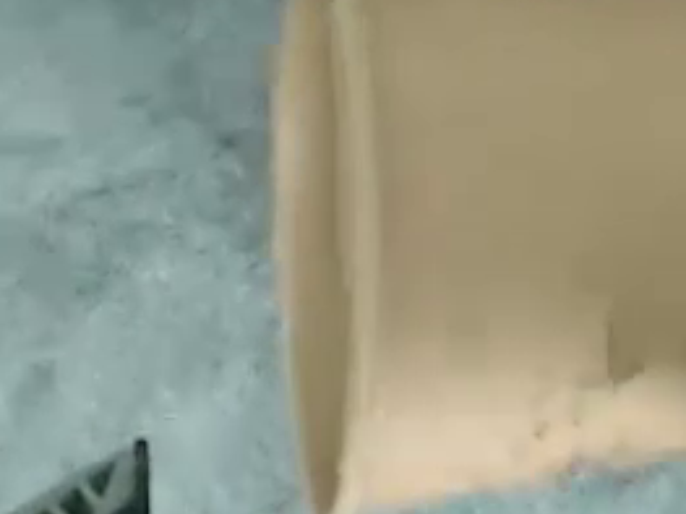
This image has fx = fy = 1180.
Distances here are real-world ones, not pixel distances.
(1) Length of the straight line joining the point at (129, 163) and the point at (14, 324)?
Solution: Approximately 0.034 m.
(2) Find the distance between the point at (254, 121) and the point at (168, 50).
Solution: Approximately 0.017 m.
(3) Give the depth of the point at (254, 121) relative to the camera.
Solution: Approximately 0.182 m.
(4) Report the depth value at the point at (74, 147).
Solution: Approximately 0.180 m.
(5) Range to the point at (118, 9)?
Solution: Approximately 0.171 m.
